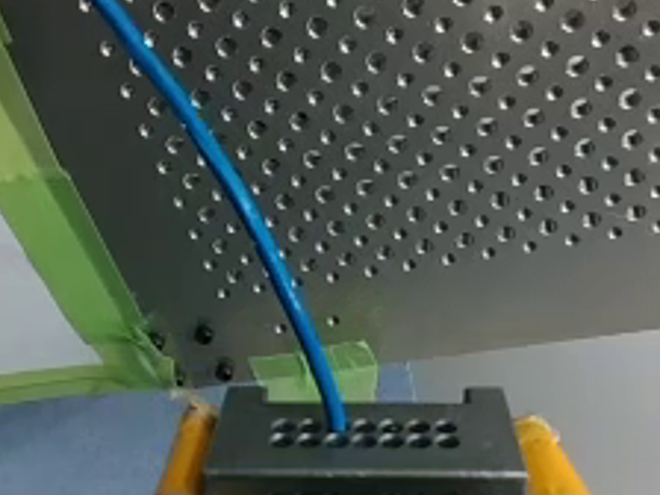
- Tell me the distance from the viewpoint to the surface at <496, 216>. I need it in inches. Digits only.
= 16.6
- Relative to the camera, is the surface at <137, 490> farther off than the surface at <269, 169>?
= Yep
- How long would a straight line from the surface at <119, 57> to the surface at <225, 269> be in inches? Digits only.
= 4.8
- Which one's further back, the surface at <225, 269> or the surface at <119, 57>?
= surface at <225, 269>
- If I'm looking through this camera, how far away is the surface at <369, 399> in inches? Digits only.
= 19.8
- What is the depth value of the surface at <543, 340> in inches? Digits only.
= 18.5
